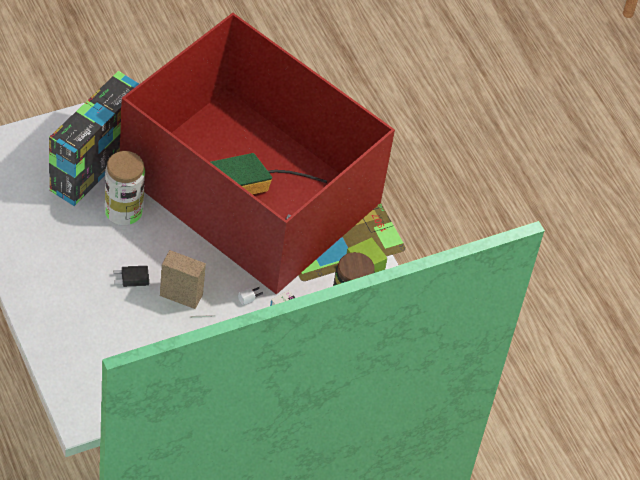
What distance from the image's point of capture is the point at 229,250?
395.8 centimetres

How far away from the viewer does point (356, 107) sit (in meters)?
3.944

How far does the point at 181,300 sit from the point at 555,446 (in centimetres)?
113.7

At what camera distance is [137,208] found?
13.020 feet

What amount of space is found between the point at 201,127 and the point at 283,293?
469mm

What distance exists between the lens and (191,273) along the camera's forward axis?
12.554ft

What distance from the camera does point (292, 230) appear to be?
3806 mm

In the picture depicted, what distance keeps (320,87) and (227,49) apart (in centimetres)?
23.2

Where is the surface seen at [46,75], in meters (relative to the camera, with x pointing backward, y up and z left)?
(-5.153, 0.395, 0.656)

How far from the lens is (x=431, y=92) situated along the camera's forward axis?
17.180 ft

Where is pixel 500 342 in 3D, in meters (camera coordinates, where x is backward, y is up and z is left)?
(-3.622, -0.173, -0.304)

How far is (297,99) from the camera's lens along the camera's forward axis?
4062 millimetres

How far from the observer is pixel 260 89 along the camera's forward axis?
412.9cm

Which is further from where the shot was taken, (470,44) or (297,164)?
(470,44)

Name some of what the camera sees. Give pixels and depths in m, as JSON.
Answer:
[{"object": "jar", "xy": [124, 188], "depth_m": 3.903}]

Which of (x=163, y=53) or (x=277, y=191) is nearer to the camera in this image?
(x=277, y=191)

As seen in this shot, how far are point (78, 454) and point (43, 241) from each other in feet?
2.420
